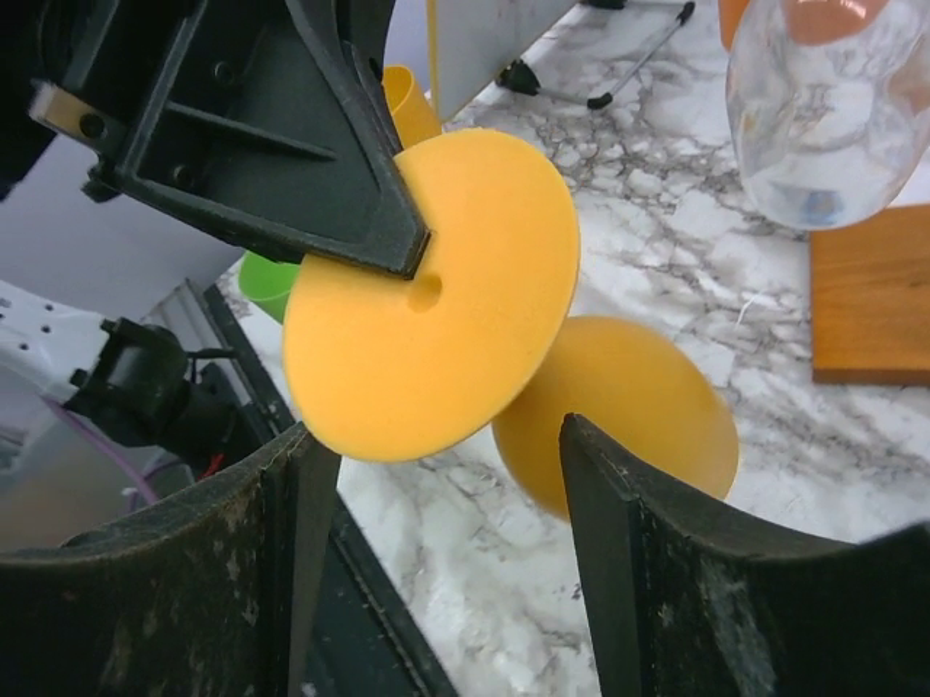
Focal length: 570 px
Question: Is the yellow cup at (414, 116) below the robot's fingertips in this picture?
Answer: no

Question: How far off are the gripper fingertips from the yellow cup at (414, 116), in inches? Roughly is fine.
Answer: 13

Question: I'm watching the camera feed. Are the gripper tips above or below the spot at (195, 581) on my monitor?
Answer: above

